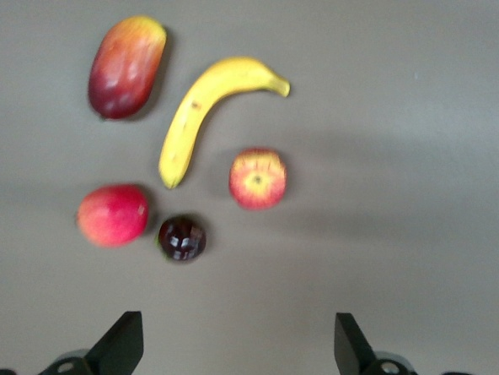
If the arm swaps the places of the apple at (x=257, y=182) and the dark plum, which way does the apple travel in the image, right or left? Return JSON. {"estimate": "left"}
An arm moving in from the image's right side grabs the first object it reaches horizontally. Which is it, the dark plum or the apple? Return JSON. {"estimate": "the apple"}
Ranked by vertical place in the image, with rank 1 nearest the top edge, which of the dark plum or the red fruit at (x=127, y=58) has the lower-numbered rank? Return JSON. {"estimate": "the red fruit"}
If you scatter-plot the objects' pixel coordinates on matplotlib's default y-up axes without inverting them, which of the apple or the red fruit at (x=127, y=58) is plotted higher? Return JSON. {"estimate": "the apple"}
